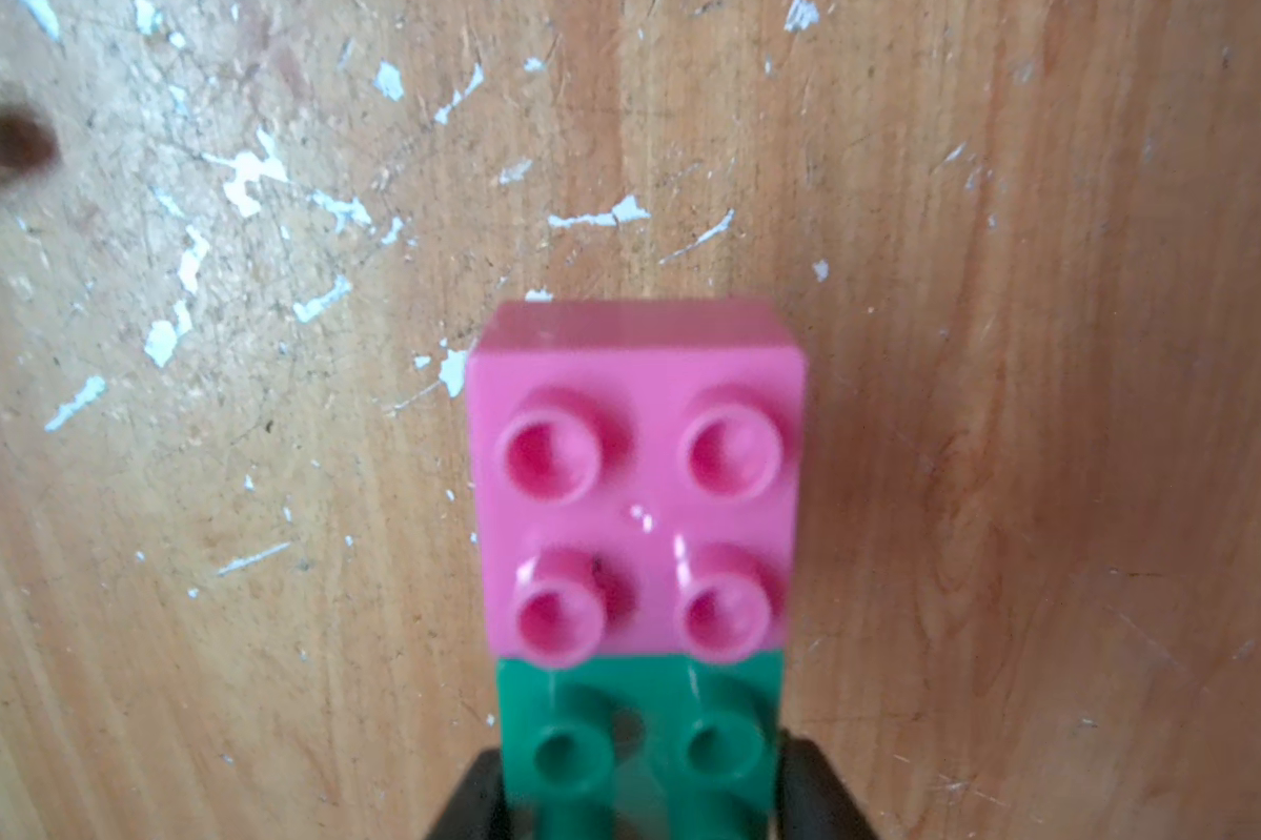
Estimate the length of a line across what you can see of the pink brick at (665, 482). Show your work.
True size ~ 3.2 cm
Opposite edges: (475, 484), (797, 482)
Apparent size = sqrt((797 - 475)**2 + (484 - 482)**2) = 322 px
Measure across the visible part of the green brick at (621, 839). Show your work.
True size ~ 3.0 cm
Opposite edges: (514, 839), (765, 839)
Apparent size = 765 - 514 = 251 px
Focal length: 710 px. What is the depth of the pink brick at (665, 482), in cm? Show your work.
Distance = focal length * true size / apparent size = 710 * 3.2 / 322 = 7.1 cm
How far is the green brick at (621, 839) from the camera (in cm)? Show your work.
Distance = focal length * true size / apparent size = 710 * 3.0 / 251 = 8.5 cm
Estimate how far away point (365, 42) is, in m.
0.142
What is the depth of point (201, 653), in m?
0.188
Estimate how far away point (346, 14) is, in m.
0.140
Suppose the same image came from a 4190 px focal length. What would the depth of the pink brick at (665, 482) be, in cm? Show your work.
Distance = focal length * true size / apparent size = 4190 * 3.2 / 322 = 41.6 cm
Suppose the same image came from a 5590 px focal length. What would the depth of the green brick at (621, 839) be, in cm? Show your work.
Distance = focal length * true size / apparent size = 5590 * 3.0 / 251 = 66.8 cm
